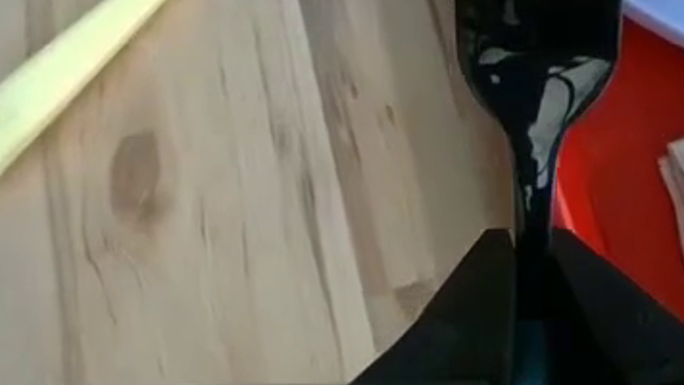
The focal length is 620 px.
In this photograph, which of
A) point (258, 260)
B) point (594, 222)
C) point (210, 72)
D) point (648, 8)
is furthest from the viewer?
point (210, 72)

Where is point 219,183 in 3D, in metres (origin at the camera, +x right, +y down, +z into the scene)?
(-0.039, -0.003, 0.219)

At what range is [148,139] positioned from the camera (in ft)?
0.749

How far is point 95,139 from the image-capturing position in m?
0.232

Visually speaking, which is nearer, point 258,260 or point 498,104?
point 498,104

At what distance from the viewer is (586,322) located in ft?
0.219

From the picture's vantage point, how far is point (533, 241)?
92 mm

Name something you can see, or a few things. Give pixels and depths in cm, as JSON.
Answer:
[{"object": "black fork", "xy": [540, 10], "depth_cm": 9.2}]

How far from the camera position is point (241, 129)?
22.3cm

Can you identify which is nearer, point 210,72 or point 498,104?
point 498,104

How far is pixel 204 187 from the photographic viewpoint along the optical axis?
0.722ft

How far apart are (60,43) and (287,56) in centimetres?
7.5

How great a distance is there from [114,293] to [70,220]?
0.099 feet

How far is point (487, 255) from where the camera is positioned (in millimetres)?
90

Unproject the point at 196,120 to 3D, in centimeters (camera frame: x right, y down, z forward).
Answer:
(-4.8, -2.5, 22.7)

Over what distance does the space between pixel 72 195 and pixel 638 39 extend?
0.656 feet

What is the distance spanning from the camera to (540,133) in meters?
0.094

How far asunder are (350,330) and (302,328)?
15mm
